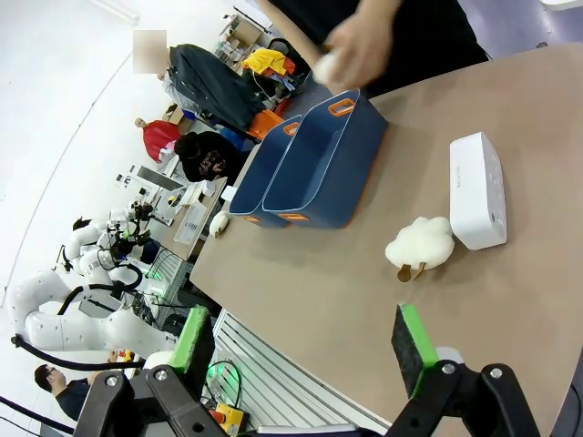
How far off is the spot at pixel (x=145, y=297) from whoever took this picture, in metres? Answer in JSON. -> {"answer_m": 2.118}
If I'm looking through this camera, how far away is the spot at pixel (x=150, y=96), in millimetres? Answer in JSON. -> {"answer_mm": 4272}
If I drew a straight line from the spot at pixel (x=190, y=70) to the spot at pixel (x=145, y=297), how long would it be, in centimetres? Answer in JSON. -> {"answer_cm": 155.0}
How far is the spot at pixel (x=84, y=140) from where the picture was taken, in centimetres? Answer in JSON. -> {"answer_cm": 377.5}
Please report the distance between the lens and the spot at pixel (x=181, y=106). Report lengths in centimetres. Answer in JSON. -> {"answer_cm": 225.0}
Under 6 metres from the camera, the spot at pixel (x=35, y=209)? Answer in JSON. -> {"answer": true}
